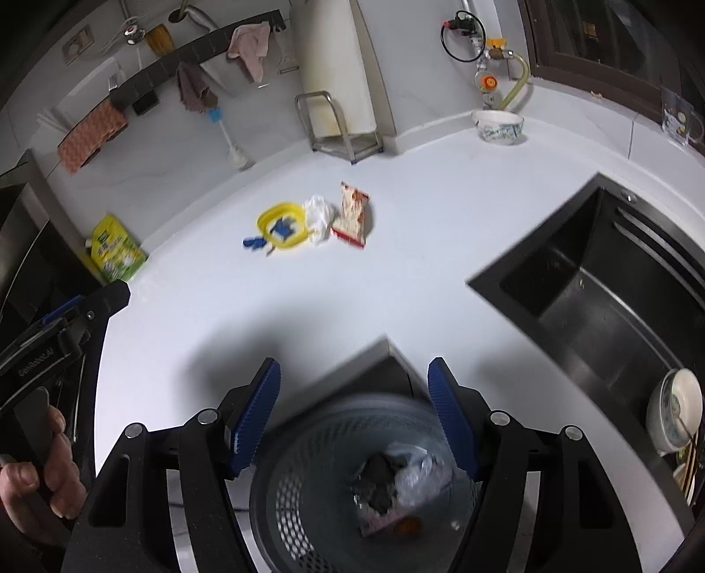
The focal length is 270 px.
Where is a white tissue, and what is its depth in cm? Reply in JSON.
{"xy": [319, 211], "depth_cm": 36.3}
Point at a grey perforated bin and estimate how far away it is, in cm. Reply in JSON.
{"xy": [302, 508], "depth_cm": 29.0}
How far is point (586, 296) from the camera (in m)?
0.390
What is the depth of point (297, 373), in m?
0.242
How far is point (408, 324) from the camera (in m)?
0.244
